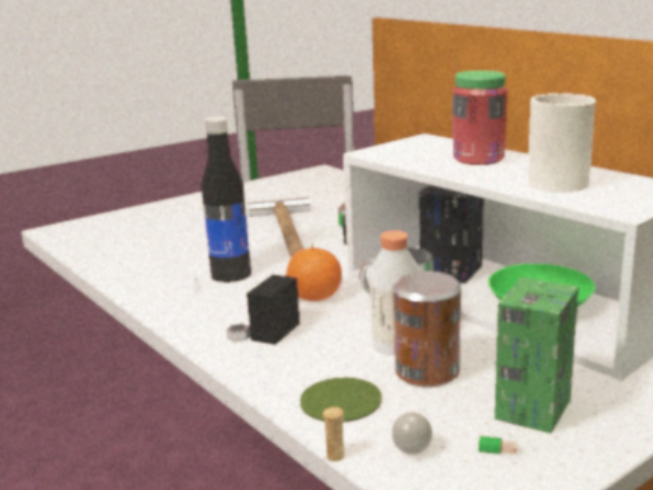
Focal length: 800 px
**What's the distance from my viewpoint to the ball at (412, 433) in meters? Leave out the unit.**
0.730

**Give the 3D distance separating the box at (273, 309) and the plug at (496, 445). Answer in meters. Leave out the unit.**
0.335

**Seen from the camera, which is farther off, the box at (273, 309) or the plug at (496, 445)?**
box

